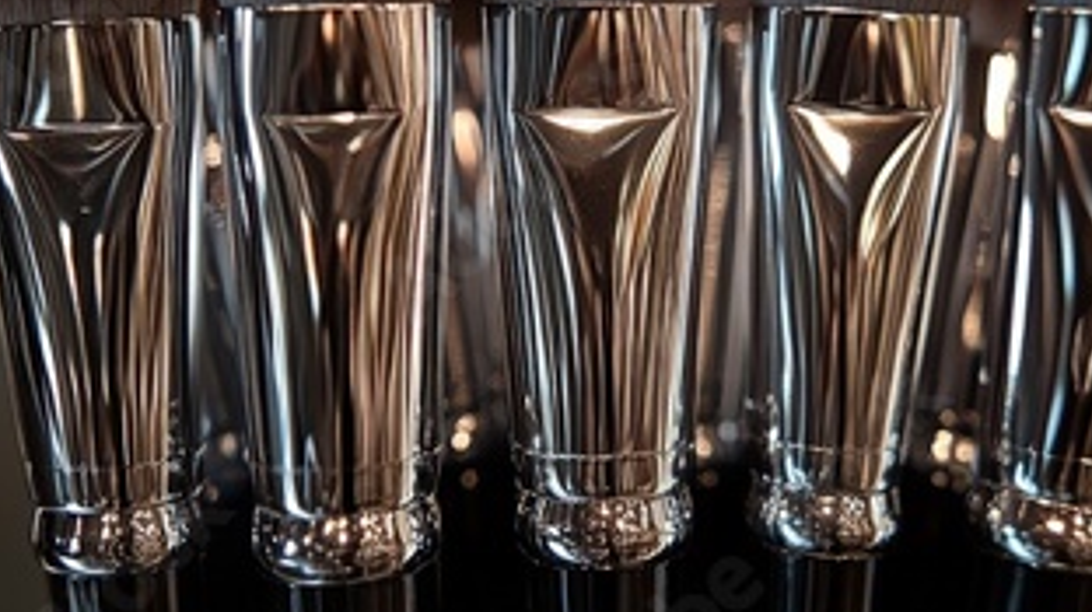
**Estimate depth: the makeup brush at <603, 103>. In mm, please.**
153 millimeters.

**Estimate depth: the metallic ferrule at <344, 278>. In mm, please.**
152 millimeters.

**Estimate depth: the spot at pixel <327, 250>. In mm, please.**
152 millimeters.

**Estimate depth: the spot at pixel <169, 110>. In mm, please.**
154 millimeters.

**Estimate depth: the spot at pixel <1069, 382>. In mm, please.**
156 millimeters.

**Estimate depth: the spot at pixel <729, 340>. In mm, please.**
196 millimeters.

